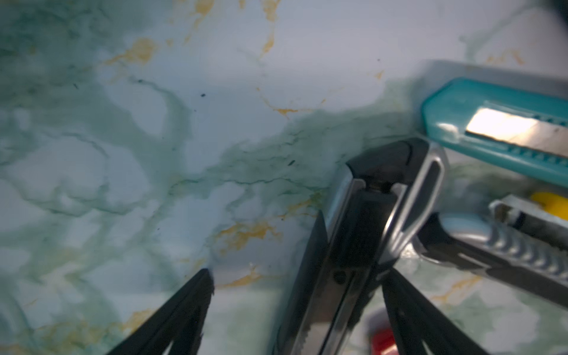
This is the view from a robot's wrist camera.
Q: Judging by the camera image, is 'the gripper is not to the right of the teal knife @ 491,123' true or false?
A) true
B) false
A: A)
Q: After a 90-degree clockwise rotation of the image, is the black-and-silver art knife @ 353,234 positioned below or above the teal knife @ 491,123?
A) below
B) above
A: B)
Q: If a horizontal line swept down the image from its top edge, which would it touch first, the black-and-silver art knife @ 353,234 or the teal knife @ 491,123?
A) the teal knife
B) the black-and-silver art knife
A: A)
